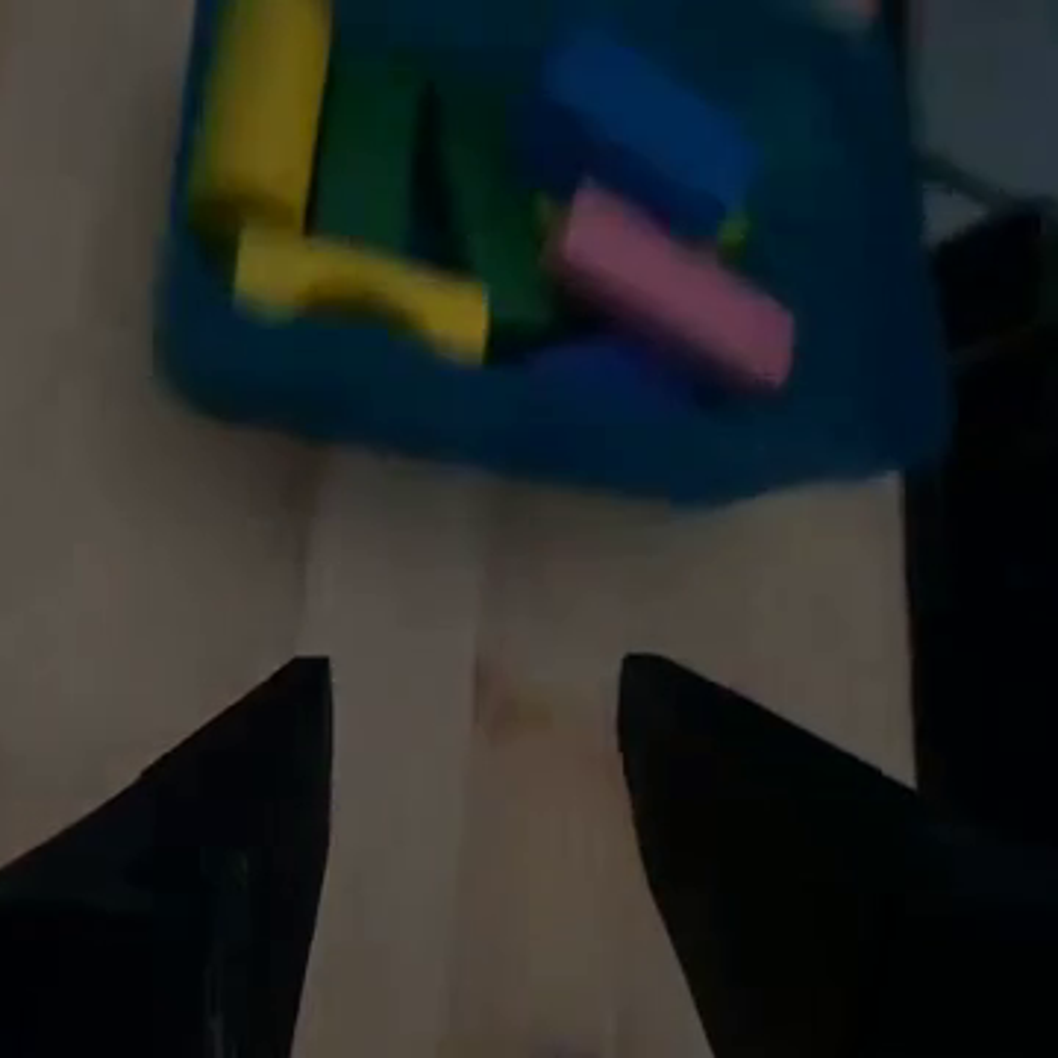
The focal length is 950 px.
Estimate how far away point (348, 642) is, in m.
0.227
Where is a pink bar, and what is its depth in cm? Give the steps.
Location: (653, 280)
Endpoints: (561, 223), (792, 365)
Span in pixels = √((792 - 561)² + (365 - 223)²) = 271 px
Physical span ≈ 7.4 cm
Distance from the camera = focal length · physical span / span in pixels = 950 · 7.4 / 271 = 25.9 cm
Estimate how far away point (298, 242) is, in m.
0.213
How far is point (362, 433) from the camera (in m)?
0.204
